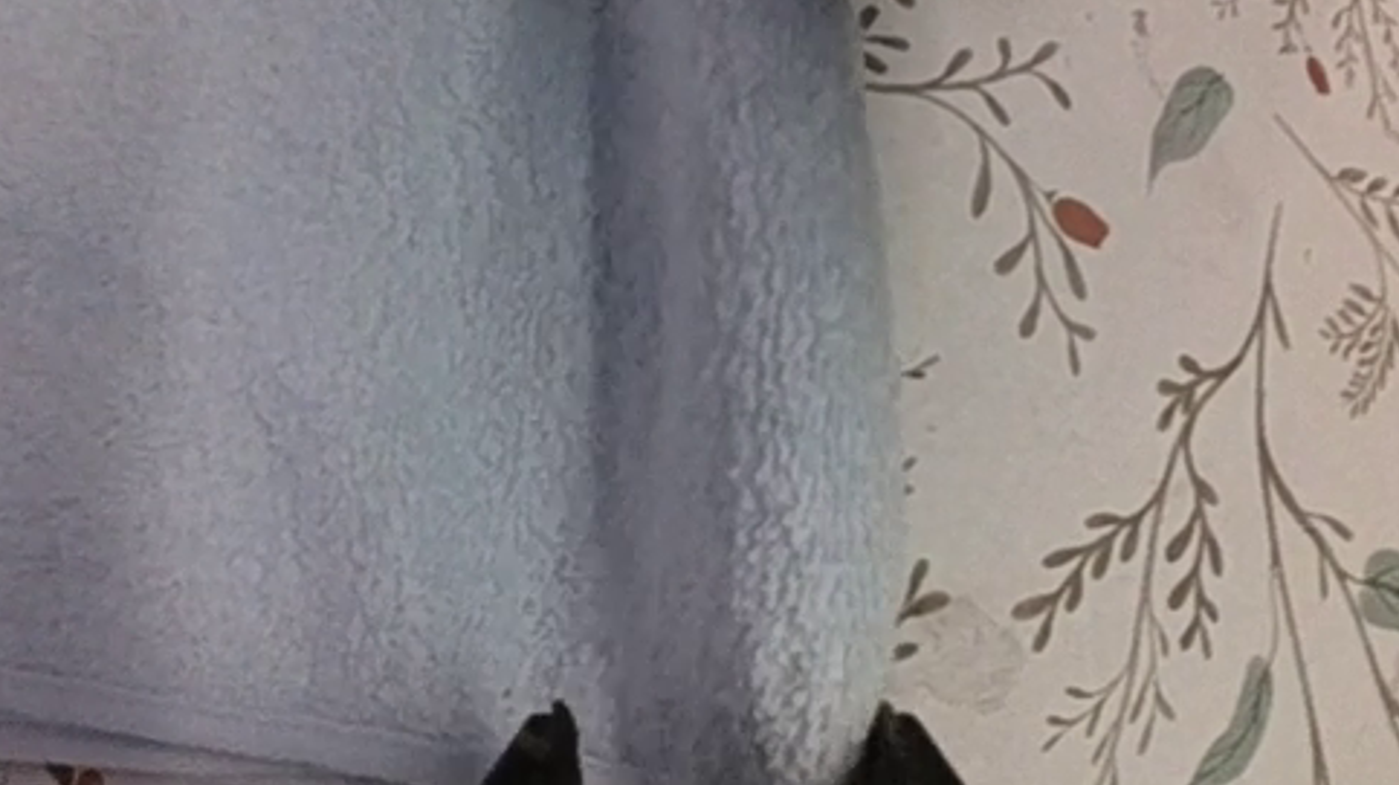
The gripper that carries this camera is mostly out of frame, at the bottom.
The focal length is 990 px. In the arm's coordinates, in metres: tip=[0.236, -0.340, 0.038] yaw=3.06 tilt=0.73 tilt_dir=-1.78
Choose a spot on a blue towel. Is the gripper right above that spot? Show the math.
Blue towel: pixel (343, 291)
Spot straight below the gripper: (721, 755)
Error right in the image: about -0.050 m
Error up in the image: about 0.055 m
Image right, in the arm's axes = (cos(yaw), sin(yaw)) = (cos(3.06), sin(3.06)) = (-0.997, 0.082)
Image up, in the arm's axes = (-sin(yaw), cos(yaw)) = (-0.082, -0.997)
Move = error right * image right + error up * image up = -0.050 * (-0.997, 0.082) + 0.055 * (-0.082, -0.997) = (0.045, -0.059) m
New position = tip + move = (0.236, -0.340) + (0.045, -0.059) = (0.281, -0.399) m
Distance to move = sqrt(0.045^2 + (-0.059)^2) = 0.074 m
Lined up (within 0.02 m)? 0.074 >= 0.02, so no
